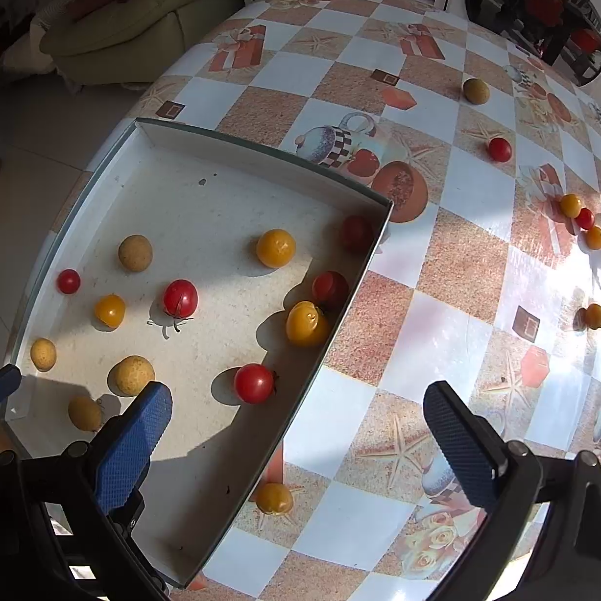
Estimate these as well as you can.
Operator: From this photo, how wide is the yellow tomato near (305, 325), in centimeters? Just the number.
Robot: 2.3
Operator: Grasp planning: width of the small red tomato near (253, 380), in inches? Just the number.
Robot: 0.9
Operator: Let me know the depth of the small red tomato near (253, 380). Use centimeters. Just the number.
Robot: 15.8
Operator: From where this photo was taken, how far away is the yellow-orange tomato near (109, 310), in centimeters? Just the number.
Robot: 17.3
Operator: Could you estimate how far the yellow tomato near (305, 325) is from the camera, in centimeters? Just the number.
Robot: 15.9
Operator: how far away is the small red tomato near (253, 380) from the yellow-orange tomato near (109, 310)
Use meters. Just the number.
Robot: 0.109
